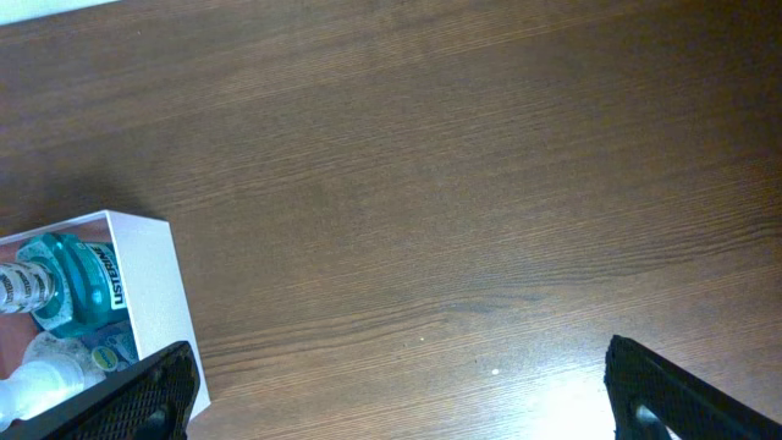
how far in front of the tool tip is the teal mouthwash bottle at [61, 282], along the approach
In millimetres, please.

About 160 millimetres along the axis.

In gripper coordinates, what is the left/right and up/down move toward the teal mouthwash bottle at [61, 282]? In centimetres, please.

Move the gripper 23.2 centimetres left and 8.6 centimetres down.

